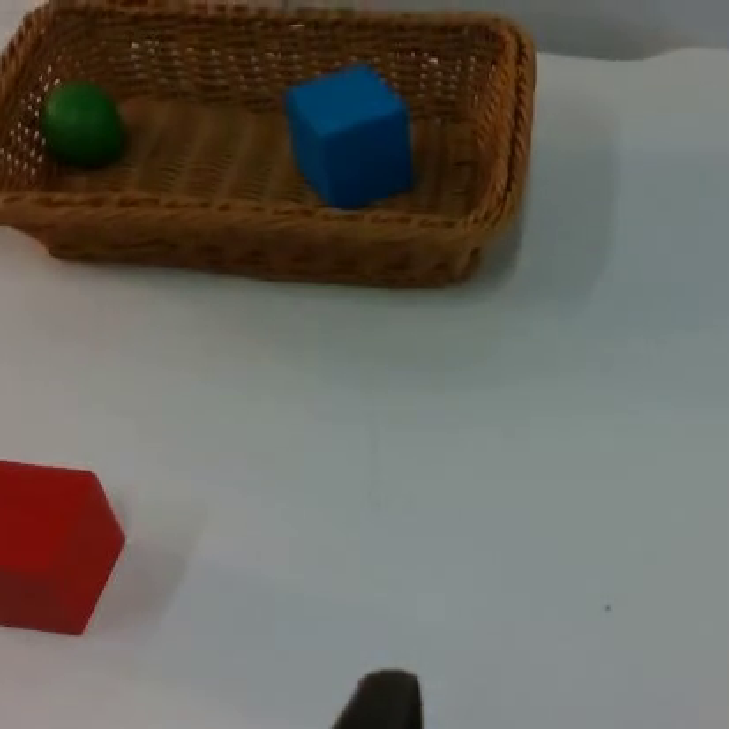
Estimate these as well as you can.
Need the farther of the basket and the red cube from the camera.
Answer: basket
What does the blue block measure across? Answer in cm.
Answer: 6.6
